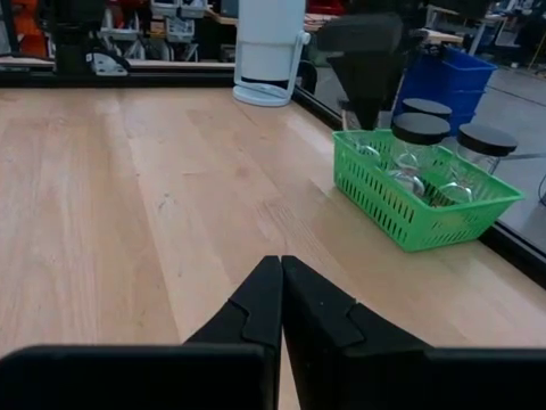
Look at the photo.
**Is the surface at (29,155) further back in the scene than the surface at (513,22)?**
No

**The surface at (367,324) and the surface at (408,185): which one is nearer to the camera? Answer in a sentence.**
The surface at (367,324) is in front.

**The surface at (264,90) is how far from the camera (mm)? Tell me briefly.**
Around 617mm.

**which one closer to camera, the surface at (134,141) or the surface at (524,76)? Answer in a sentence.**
The surface at (134,141) is the nearer one.

